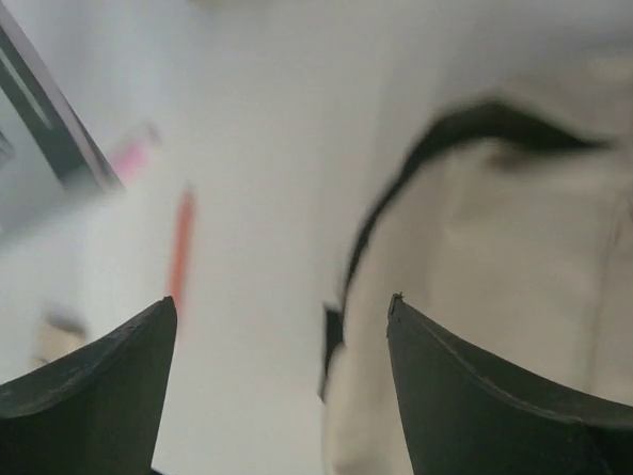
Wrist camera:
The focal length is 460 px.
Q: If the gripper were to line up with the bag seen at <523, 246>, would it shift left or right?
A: Confirmed: right.
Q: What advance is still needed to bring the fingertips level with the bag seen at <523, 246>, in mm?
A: About 89 mm, forward only.
